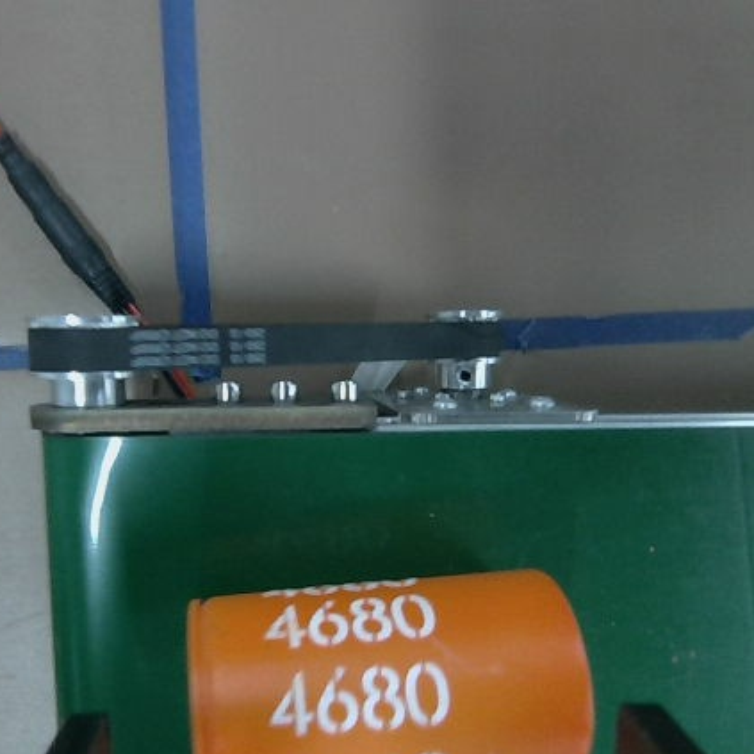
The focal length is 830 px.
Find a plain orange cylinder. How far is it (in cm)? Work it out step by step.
Pixel: (355, 694)
Opposite edges: (192, 711), (589, 670)
Span in the image = sqrt((589 - 192)^2 + (711 - 670)^2) = 399 px
True span ≈ 8.4 cm
Distance from the camera = focal length * true span / span in the image = 830 * 8.4 / 399 = 17.5 cm
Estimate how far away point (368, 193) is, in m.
0.258
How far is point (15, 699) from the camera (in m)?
0.274
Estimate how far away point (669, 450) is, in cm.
20.4
